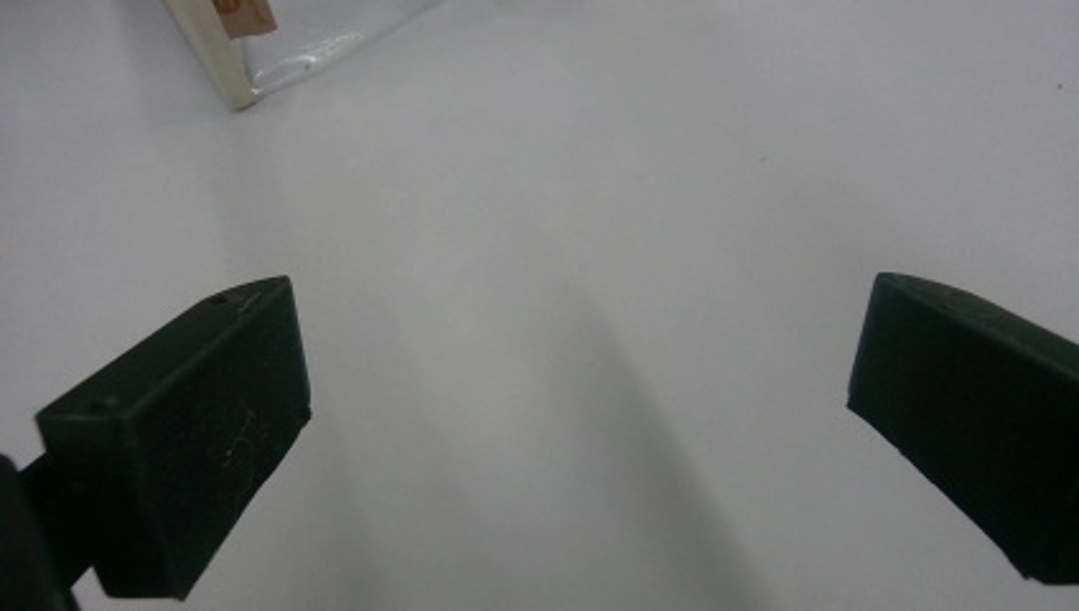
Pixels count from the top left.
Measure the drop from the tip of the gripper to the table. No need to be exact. 62 mm.
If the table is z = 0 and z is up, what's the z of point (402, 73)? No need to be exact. 0 mm.
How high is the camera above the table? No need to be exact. 167 mm.
